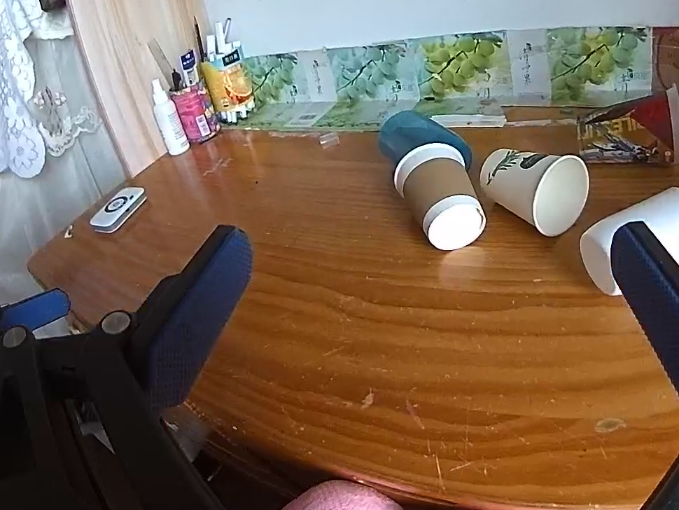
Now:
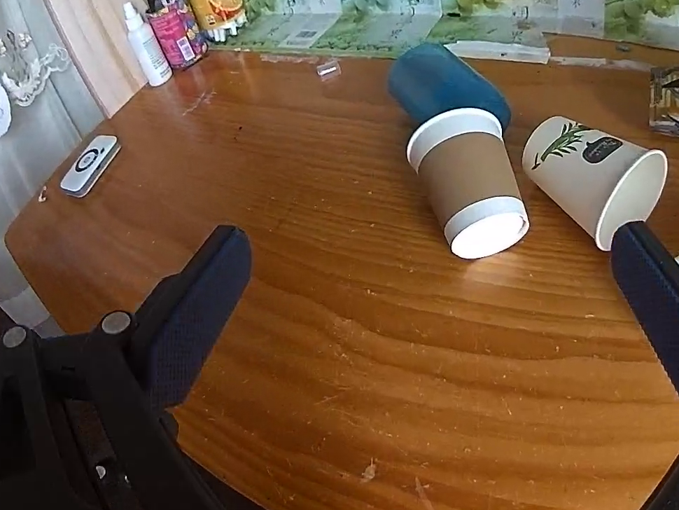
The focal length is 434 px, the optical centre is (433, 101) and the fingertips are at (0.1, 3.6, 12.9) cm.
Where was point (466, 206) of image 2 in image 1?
[434, 204]
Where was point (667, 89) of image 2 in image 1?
[589, 124]
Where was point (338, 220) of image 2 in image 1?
[341, 235]
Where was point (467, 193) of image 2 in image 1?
[434, 196]
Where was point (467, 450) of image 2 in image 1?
[447, 375]
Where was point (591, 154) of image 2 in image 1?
[525, 164]
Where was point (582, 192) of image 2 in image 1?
[523, 195]
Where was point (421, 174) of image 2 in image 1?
[405, 198]
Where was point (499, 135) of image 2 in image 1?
[461, 162]
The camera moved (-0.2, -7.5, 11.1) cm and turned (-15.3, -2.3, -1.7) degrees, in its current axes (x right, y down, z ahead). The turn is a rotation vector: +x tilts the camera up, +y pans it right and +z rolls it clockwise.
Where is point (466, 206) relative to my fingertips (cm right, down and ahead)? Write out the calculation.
In image 1: (434, 204)
Lens distortion: small
With the camera's turn undone = (434, 204) rotated by (15.3, 2.3, 1.7) degrees = (450, 87)
Parallax in y = 87 - 206 = -119 px
Pixels from centre = 87 - 101 = -14 px
Depth = (focal length · move down - pixels from centre · move ahead) / parallax = (434 · (-7.5) - (-14) · 11.1) / (-119) = (-3255 - (-155.4)) / (-119) = -3099.6 / (-119) = 26.0 cm
Right of the camera = (x - centre x) · depth / focal length = (466 - 433) · 26.0 / 434 = 2.0 cm
Down from the camera = (y - centre y) · depth / focal length = (206 - 101) · 26.0 / 434 = 6.3 cm
From the fingertips = (right, down, depth) - fingertips = (2.0, 6.3, 26.0) - (0.1, 3.6, 12.9) = (1.9, 2.7, 13.1) cm
If I closed now, would that point be between the fingertips? no
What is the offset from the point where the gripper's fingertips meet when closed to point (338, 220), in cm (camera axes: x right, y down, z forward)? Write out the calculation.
In image 1: (341, 235)
Lens distortion: small
With the camera's turn undone = (341, 235) rotated by (15.3, 2.3, 1.7) degrees = (361, 112)
Parallax in y = 112 - 220 = -108 px
Pixels from centre = 112 - 101 = 11 px
Depth = (focal length · move down - pixels from centre · move ahead) / parallax = (434 · (-7.5) - 11 · 11.1) / (-108) = (-3255 - 122.1) / (-108) = -3377.1 / (-108) = 31.3 cm
Right of the camera ≈ -7.1 cm
Down from the camera ≈ 8.9 cm
From the fingertips = (right, down, depth) - fingertips = (-7.1, 8.9, 31.3) - (0.1, 3.6, 12.9) = (-7.2, 5.3, 18.4) cm
If I closed now, would that point be between the fingertips? no
